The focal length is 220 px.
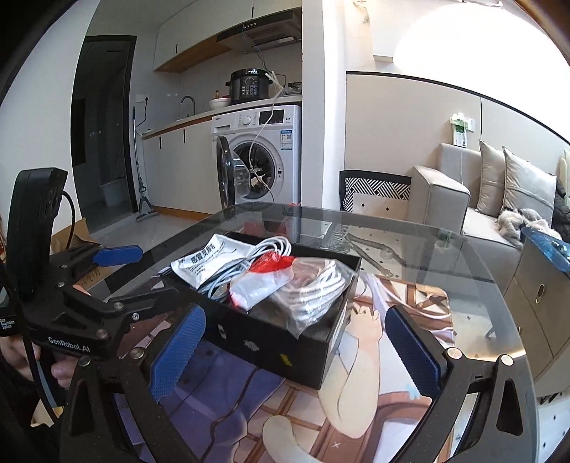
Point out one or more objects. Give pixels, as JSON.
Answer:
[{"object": "white cable", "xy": [257, 255]}]

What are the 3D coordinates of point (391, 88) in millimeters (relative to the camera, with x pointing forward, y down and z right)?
(1135, -1124, 677)

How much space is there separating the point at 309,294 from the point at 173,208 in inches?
84.87

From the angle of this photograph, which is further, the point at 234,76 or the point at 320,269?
the point at 234,76

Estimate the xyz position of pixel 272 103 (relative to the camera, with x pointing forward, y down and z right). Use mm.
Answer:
(1048, -819, -133)

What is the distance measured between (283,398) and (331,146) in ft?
4.14

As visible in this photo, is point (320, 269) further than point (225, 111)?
No

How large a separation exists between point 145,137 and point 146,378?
2493mm

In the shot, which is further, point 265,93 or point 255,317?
point 265,93

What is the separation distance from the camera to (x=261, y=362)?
0.18 meters

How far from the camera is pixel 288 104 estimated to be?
1.03m

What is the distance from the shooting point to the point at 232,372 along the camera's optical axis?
179 mm

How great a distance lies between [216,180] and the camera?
1532mm

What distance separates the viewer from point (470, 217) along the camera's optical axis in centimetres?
87.9

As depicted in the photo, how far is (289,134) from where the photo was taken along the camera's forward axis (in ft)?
3.46

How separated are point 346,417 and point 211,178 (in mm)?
1691

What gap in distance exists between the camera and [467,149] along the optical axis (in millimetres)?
1006

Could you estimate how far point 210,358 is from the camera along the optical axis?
190 millimetres
